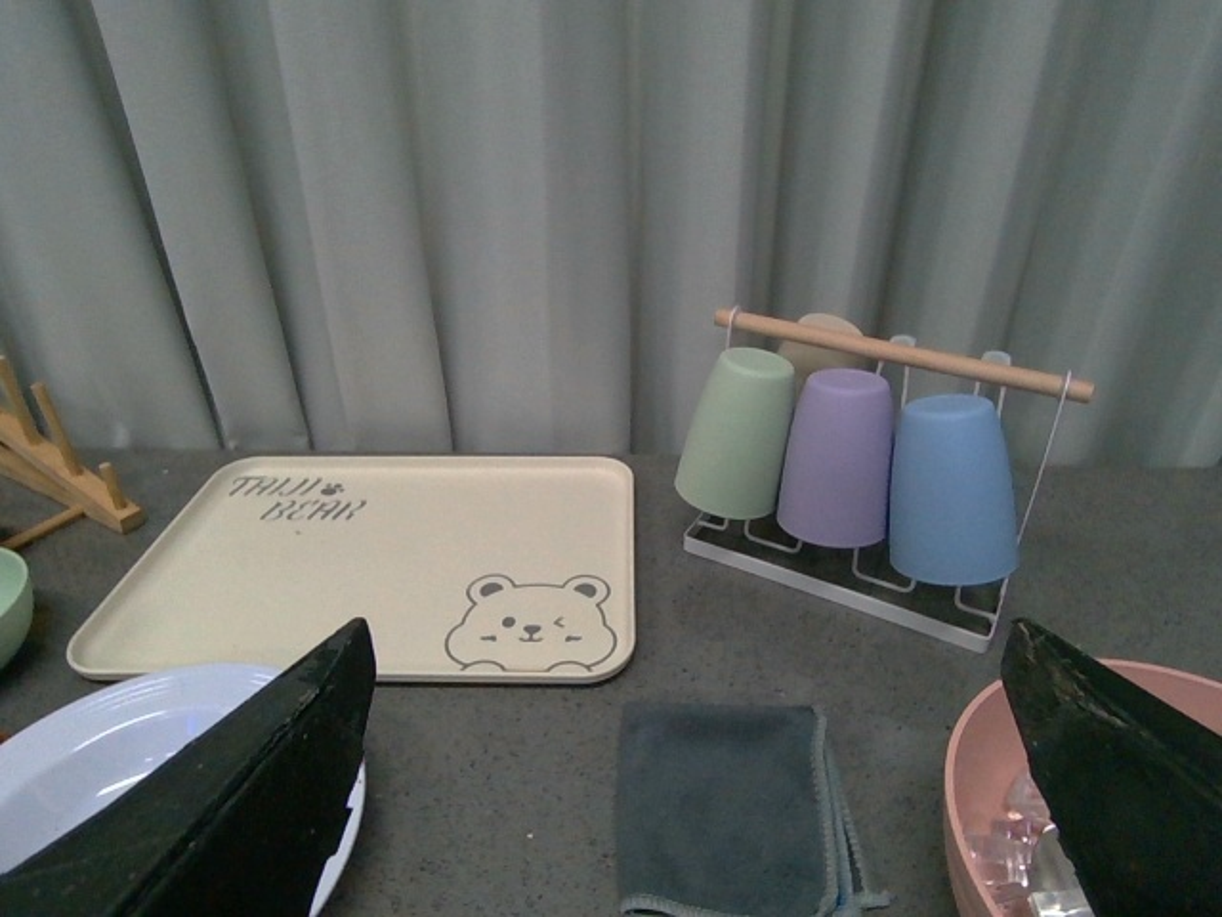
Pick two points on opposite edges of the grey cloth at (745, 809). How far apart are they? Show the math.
Physical size ~ 12.2 cm
Edge pixels: (615, 809), (846, 809)
Size in pixels = 846 - 615 = 231 px
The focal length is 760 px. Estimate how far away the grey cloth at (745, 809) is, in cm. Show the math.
Distance = focal length * physical size / size in pixels = 760 * 12.2 / 231 = 40.1 cm
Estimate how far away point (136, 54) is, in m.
0.560
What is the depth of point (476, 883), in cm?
37.4
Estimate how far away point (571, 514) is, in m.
0.654
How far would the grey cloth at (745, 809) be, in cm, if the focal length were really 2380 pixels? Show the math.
Distance = focal length * physical size / size in pixels = 2380 * 12.2 / 231 = 125.7 cm
